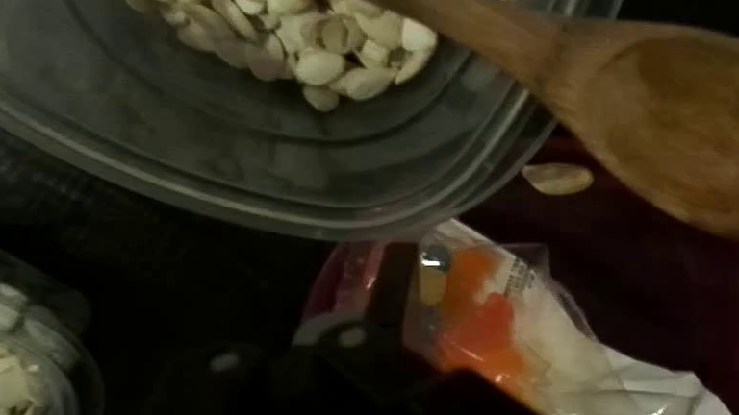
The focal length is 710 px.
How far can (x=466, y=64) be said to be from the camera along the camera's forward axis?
22.9 centimetres

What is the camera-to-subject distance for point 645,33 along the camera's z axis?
165 mm

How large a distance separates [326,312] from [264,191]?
0.09m

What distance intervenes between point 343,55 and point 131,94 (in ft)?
0.23

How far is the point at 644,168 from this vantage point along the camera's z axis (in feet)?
0.56

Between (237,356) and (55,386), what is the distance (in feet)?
0.44

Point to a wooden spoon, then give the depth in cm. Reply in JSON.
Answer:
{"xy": [719, 134], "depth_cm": 16.9}

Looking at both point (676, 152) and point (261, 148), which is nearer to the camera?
point (676, 152)

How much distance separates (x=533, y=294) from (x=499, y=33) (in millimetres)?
107

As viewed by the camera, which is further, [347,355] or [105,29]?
[105,29]

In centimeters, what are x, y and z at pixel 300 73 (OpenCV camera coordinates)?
(-2.3, -4.7, 25.2)

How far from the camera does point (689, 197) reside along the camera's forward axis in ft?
0.56

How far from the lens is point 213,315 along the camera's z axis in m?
0.29

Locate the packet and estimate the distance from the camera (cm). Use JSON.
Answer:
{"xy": [481, 332], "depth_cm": 24.6}

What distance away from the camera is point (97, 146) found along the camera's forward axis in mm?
181

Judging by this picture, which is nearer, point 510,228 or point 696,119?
point 696,119

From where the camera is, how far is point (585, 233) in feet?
0.91

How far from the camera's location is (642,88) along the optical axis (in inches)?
6.56

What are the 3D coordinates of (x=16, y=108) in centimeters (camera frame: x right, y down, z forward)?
(-8.3, -2.4, 18.3)
